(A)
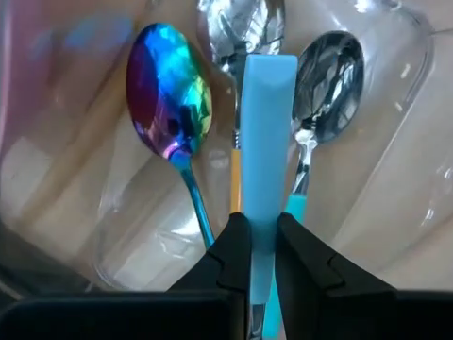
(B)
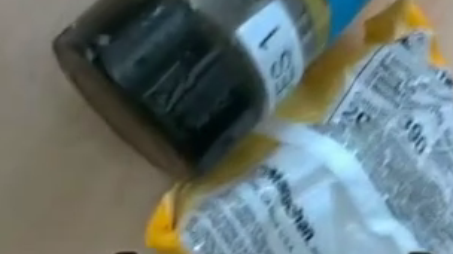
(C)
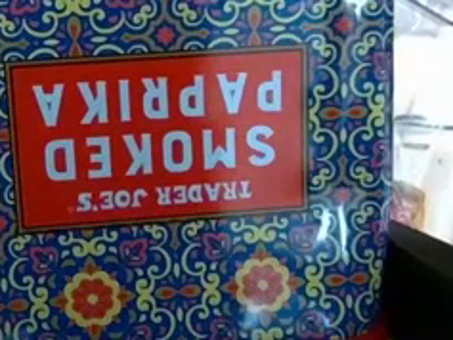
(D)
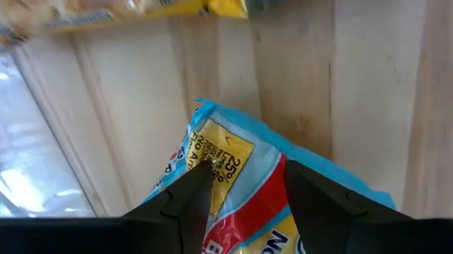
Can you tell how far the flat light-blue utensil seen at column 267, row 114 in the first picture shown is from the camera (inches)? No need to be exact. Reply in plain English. Roughly 3 inches from the viewpoint.
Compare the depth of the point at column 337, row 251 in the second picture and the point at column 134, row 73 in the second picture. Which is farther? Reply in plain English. The point at column 337, row 251 in the second picture sits farther back.
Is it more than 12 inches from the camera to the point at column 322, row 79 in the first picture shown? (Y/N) N
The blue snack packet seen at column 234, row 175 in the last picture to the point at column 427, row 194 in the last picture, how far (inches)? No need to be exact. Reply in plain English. Close to 5 inches.
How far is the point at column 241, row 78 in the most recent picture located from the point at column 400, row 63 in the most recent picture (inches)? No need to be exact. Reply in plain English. The distance is about 3 inches.
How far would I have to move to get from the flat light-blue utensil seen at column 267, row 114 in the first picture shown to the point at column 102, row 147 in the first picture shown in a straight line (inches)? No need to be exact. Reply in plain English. The distance is about 5 inches.
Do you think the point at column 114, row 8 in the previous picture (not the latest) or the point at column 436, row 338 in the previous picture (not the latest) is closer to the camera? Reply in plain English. Pretty sure it's the point at column 114, row 8 in the previous picture (not the latest).
